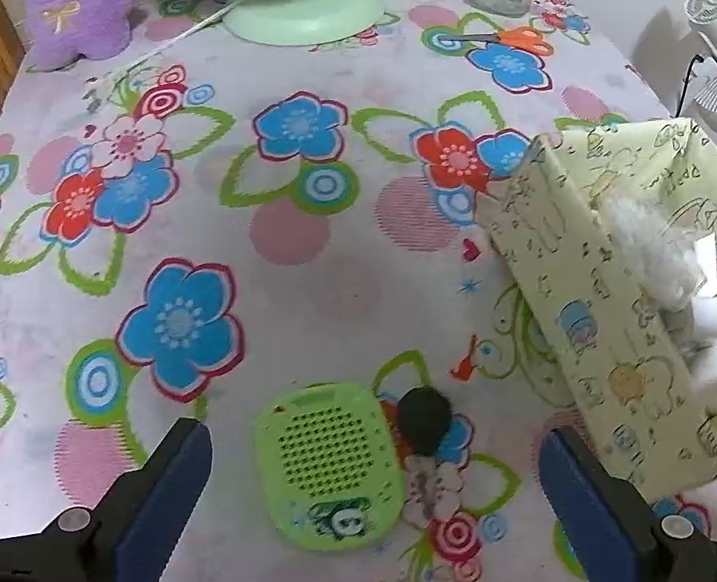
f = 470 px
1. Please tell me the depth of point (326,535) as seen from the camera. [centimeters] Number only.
22.1
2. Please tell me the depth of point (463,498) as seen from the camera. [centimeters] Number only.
23.8
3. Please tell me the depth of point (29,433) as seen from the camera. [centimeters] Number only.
24.1
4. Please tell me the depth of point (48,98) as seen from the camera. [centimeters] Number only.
38.3
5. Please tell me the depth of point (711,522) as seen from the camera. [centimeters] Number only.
22.3
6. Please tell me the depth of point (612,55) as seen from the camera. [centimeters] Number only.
44.0
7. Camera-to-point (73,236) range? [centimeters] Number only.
30.8
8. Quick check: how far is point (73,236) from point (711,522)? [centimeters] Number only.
50.7
